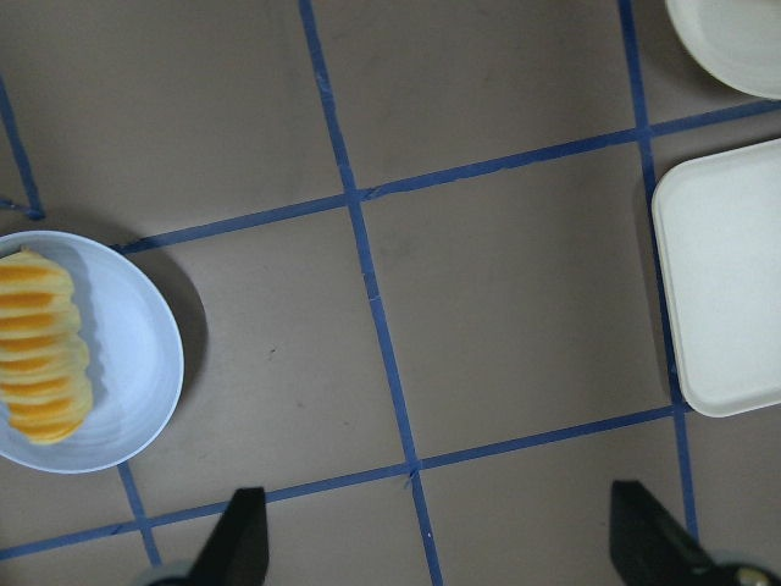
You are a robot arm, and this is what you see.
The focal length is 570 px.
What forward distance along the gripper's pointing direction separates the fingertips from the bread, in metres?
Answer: 0.270 m
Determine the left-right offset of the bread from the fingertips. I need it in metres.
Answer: 0.279 m to the left
